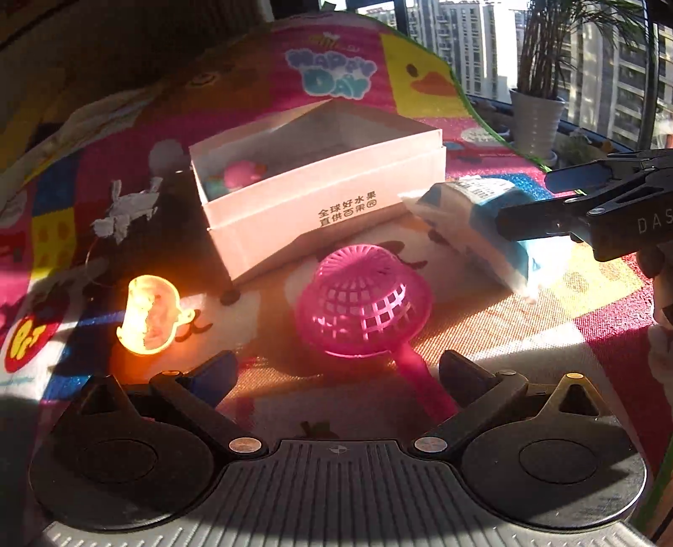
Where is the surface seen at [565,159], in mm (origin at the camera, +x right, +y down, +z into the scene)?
(1269, -658, 1319)

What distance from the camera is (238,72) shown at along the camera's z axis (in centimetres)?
35.4

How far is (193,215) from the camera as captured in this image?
24.5 centimetres

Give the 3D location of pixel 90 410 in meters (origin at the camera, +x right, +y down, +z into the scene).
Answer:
(-0.068, 0.036, 0.061)

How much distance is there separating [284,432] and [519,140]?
1816mm

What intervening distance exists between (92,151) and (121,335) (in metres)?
0.33

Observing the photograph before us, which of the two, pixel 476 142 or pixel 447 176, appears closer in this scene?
pixel 447 176

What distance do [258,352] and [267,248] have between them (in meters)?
0.07

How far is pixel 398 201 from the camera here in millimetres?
243

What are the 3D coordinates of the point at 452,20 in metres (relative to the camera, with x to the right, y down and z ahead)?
(0.886, -1.970, 1.684)

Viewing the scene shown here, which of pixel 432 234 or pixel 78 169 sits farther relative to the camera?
pixel 78 169

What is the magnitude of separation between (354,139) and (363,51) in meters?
0.20

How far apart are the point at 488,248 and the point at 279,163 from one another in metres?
0.28

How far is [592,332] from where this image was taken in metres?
0.14

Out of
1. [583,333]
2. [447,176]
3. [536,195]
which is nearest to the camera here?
[583,333]

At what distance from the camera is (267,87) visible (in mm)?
366

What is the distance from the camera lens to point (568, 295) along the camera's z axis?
0.551 feet

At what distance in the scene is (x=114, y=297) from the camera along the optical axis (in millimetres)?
234

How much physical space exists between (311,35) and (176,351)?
486 mm

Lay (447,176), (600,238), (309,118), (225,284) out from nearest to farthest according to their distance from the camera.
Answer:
(600,238) → (225,284) → (447,176) → (309,118)

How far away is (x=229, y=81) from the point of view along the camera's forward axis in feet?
1.15

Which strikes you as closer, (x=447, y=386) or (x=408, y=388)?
(x=447, y=386)

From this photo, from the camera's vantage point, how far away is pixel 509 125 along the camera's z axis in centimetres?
159.2
